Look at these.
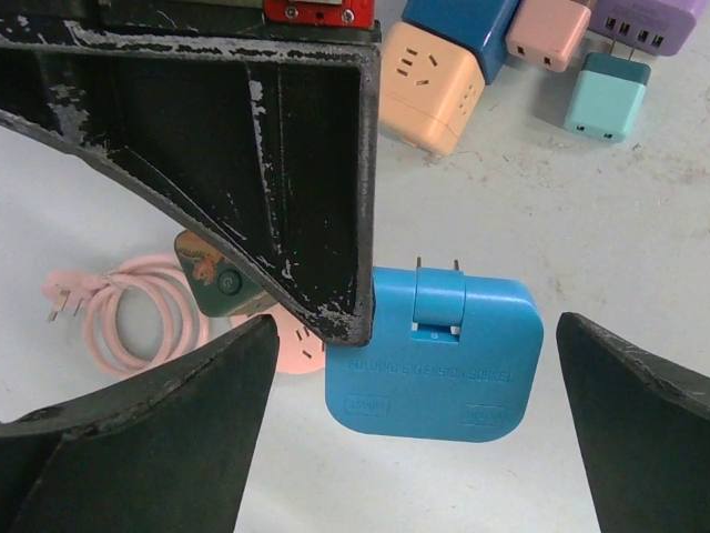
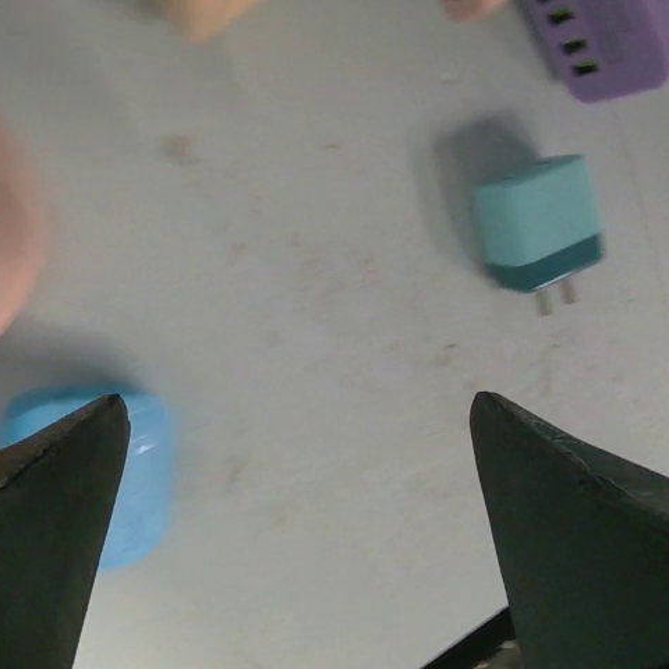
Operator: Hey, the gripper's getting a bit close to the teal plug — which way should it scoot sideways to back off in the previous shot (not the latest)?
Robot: left
